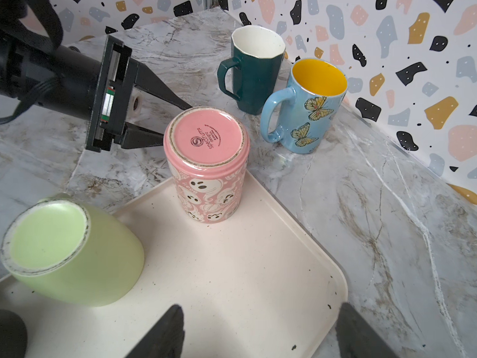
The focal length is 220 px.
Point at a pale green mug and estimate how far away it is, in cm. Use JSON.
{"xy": [69, 251], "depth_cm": 16.8}
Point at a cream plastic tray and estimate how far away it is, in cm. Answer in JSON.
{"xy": [258, 286], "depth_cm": 27.2}
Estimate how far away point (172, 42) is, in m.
0.50
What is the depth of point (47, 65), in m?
0.19
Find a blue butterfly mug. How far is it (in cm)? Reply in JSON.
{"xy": [310, 99], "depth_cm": 29.7}
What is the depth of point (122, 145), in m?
0.23
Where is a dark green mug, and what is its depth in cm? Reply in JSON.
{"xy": [258, 47], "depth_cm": 37.5}
